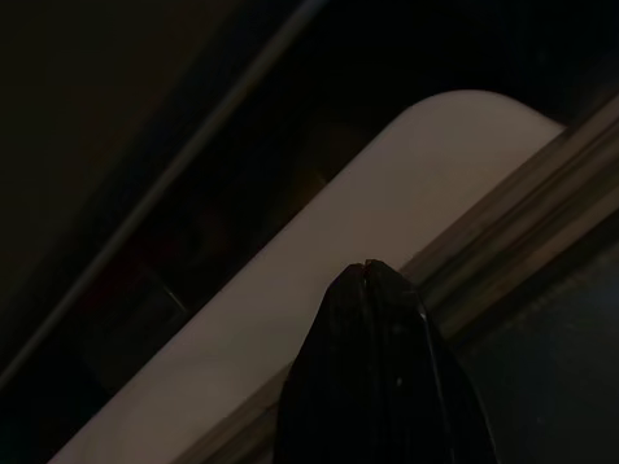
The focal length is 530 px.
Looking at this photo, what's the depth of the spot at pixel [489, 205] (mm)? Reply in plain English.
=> Looking through the camera, the spot at pixel [489, 205] is about 95 millimetres away.
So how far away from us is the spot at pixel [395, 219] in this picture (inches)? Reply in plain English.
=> In camera coordinates, the spot at pixel [395, 219] has a depth of 4.4 inches.
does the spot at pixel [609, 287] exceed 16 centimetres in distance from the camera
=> No.
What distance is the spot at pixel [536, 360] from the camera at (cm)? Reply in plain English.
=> In this image, the depth of the spot at pixel [536, 360] is roughly 9.3 centimetres.
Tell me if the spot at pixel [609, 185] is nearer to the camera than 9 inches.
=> Yes.
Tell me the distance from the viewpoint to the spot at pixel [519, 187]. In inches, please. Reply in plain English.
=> Looking through the camera, the spot at pixel [519, 187] is about 3.7 inches away.
